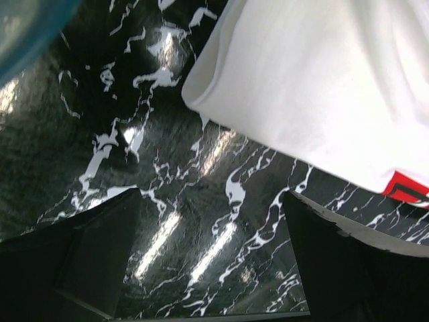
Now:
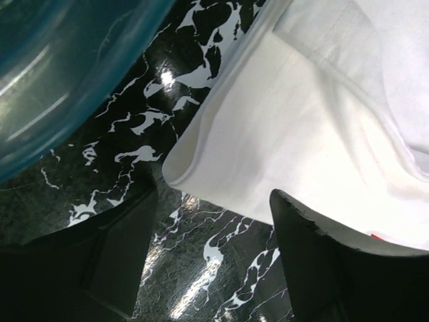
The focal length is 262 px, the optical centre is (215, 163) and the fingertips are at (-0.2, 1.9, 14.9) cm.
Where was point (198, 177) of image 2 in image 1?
[219, 103]
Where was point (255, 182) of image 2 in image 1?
[277, 109]
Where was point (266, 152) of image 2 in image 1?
[287, 75]
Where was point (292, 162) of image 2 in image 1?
[315, 87]
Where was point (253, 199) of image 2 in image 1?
[275, 127]
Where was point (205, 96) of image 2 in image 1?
[223, 8]
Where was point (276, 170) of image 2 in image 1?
[298, 95]
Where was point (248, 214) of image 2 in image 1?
[270, 144]
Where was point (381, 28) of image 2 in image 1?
out of view
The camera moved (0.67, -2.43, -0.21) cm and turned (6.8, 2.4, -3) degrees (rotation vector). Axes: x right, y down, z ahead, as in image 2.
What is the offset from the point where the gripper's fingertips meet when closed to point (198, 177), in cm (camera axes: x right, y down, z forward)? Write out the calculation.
Match in image 1: (219, 103)
Lens distortion: small
With the camera's turn undone = (219, 103) rotated by (-6.8, -2.4, 3) degrees = (210, 135)
Parallax in y = 135 - 177 = -42 px
Pixels from centre = 135 - 163 = -28 px
Depth = (focal length * move down - pixels from centre * move ahead) / parallax = (262 * (-2.43) - (-28) * (-0.21)) / (-42) = (-636.66 - 5.88) / (-42) = -642.54 / (-42) = 15.3 cm
Right of the camera = (x - centre x) * depth / focal length = (198 - 215) * 15.3 / 262 = -1.0 cm
Down from the camera = (y - centre y) * depth / focal length = (177 - 163) * 15.3 / 262 = 0.8 cm
Offset = (right, down, depth) - fingertips = (-1.0, 0.8, 15.3) - (-0.2, 1.9, 14.9) = (-0.8, -1.1, 0.4) cm
Would the fingertips close on that exact spot? maybe
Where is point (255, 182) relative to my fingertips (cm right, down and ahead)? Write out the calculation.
Match in image 1: (277, 109)
Lens distortion: small
With the camera's turn undone = (277, 109) rotated by (-6.8, -2.4, 3) degrees = (266, 144)
Parallax in y = 144 - 182 = -38 px
Pixels from centre = 144 - 163 = -19 px
Depth = (focal length * move down - pixels from centre * move ahead) / parallax = (262 * (-2.43) - (-19) * (-0.21)) / (-38) = (-636.66 - 3.99) / (-38) = -640.65 / (-38) = 16.9 cm
Right of the camera = (x - centre x) * depth / focal length = (255 - 215) * 16.9 / 262 = 2.6 cm
Down from the camera = (y - centre y) * depth / focal length = (182 - 163) * 16.9 / 262 = 1.2 cm
Offset = (right, down, depth) - fingertips = (2.6, 1.2, 16.9) - (-0.2, 1.9, 14.9) = (2.8, -0.7, 2.0) cm
Would the fingertips close on that exact spot? no
